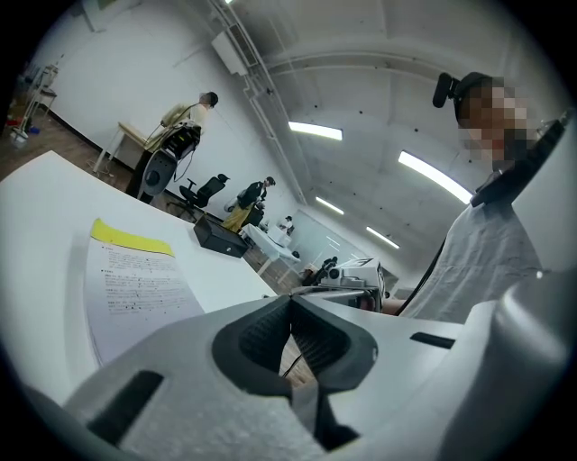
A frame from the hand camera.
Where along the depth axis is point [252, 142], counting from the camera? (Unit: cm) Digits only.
339
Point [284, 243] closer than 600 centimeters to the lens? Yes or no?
Yes
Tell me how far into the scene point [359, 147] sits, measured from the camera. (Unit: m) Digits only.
2.74
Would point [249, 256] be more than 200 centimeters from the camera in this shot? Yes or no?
Yes
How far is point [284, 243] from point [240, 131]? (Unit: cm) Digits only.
302
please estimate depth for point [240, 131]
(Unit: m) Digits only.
2.96
